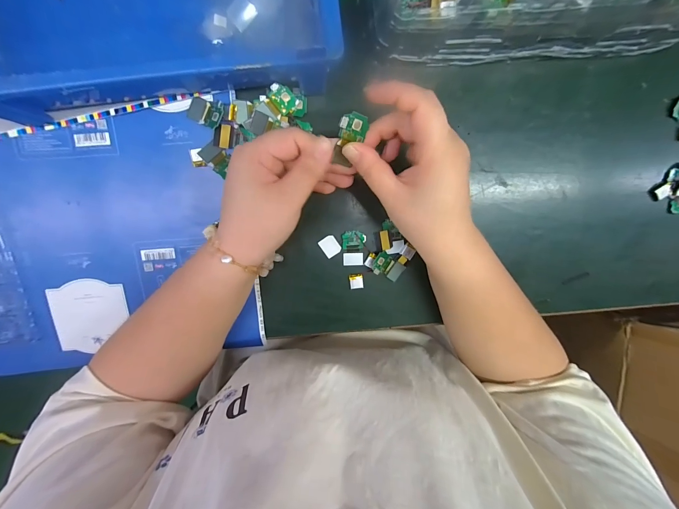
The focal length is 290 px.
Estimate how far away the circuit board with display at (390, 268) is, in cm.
32.2
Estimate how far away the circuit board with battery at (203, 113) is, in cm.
27.6
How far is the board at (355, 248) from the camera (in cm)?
31.9
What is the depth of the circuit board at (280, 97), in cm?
27.6
